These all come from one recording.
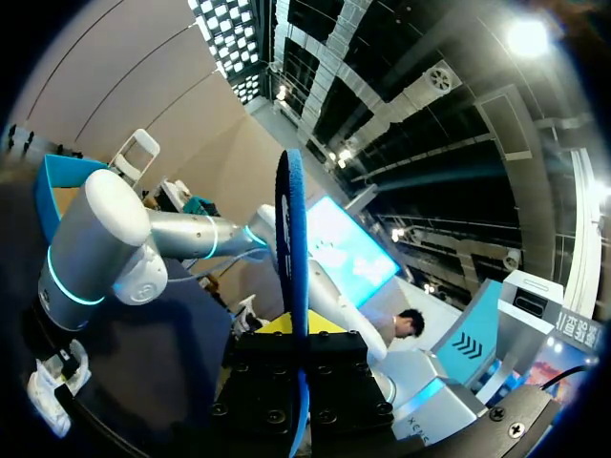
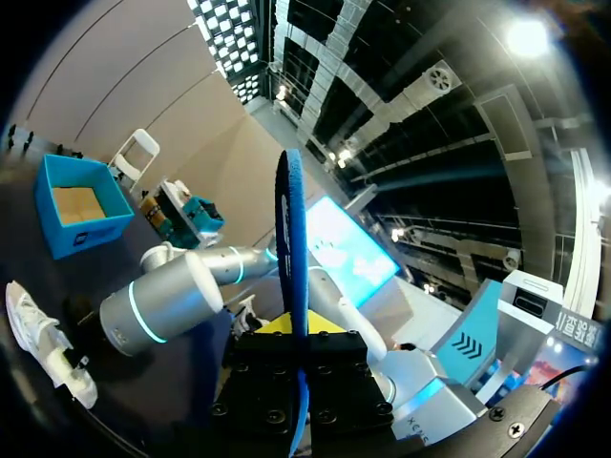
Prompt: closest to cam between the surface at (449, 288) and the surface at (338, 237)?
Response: The surface at (338, 237)

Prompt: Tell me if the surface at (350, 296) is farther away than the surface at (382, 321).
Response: Nope

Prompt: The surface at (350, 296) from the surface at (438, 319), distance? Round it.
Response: 6 ft

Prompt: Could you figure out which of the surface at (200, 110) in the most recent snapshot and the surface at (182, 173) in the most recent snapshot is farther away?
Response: The surface at (182, 173) in the most recent snapshot

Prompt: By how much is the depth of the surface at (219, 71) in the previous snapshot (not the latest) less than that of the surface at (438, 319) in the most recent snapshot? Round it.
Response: 2 ft

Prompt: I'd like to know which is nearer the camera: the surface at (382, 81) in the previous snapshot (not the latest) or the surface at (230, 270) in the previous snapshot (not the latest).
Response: The surface at (230, 270) in the previous snapshot (not the latest)

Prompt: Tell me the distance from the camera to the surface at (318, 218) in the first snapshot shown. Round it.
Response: 7 ft

